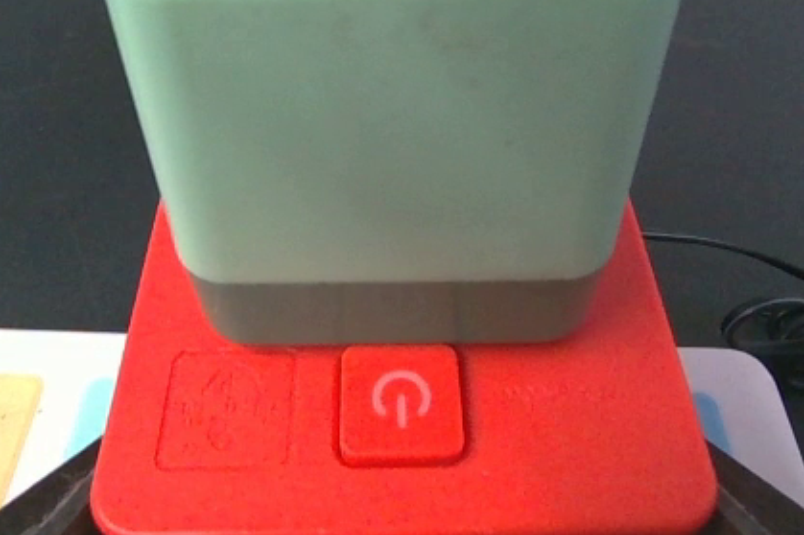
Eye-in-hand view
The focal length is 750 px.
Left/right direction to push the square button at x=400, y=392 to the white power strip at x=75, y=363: left.
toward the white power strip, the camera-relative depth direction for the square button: farther
